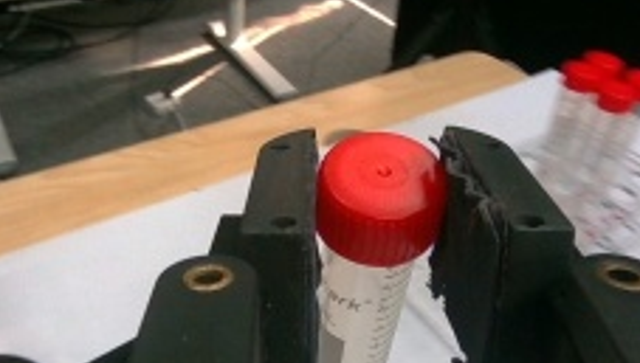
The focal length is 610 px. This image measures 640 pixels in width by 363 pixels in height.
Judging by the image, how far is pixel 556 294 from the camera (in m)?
0.07

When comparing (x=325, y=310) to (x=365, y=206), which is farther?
(x=325, y=310)

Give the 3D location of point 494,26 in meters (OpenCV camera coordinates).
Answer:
(0.436, -0.387, 1.513)

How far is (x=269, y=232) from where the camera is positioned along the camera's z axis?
0.07m

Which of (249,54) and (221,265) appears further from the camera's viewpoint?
(249,54)

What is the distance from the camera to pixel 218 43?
1.92 m

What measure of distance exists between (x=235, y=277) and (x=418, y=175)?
0.03m

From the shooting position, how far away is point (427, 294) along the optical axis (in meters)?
0.37

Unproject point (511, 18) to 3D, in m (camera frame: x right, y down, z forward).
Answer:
(0.458, -0.391, 1.447)

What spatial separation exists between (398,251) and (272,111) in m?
0.48

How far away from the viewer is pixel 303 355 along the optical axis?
0.08 m

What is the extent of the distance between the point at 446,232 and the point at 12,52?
1.96 metres

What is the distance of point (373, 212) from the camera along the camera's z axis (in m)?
0.08

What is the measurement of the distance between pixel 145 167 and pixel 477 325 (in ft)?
1.41

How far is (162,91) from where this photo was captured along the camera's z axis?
1.68m

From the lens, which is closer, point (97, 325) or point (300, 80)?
point (97, 325)

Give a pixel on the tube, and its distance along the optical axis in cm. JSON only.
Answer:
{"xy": [365, 302], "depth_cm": 9.7}

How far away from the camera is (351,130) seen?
1.779 ft
